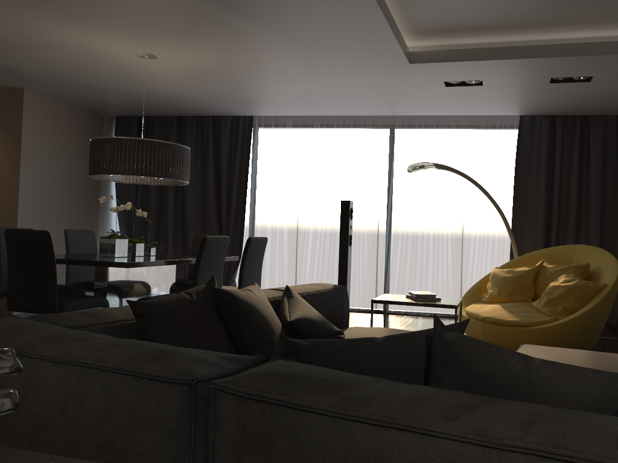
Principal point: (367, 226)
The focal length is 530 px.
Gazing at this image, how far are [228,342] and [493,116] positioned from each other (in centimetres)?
544

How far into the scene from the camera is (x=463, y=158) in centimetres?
683

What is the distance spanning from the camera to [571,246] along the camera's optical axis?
505 cm

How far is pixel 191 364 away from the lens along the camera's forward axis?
4.08 feet

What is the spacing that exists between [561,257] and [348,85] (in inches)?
105

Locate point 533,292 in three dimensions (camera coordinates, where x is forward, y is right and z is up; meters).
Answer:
(4.78, 1.50, -0.60)

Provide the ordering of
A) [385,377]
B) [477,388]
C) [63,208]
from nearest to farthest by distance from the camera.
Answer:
[477,388] < [385,377] < [63,208]

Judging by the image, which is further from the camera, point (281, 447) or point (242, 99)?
point (242, 99)

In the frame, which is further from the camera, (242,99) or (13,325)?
(242,99)

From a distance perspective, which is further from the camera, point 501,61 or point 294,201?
point 294,201

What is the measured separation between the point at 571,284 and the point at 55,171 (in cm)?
586

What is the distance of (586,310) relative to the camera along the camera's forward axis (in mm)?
4001

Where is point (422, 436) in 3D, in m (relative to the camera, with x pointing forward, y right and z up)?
(0.94, 0.10, -0.37)

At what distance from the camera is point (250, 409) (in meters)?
1.09

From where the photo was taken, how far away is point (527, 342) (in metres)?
4.13

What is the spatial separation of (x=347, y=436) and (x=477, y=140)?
6211 mm

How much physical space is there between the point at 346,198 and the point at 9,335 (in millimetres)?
5608

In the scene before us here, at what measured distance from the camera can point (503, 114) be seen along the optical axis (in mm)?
6264

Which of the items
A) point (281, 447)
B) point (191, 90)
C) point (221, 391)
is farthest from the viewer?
point (191, 90)

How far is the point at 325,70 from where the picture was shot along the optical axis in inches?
190

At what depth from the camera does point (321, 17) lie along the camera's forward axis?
3.65 metres

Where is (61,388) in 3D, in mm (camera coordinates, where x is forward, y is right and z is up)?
(1302, -751, -398)

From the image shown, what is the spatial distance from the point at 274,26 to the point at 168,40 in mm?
986
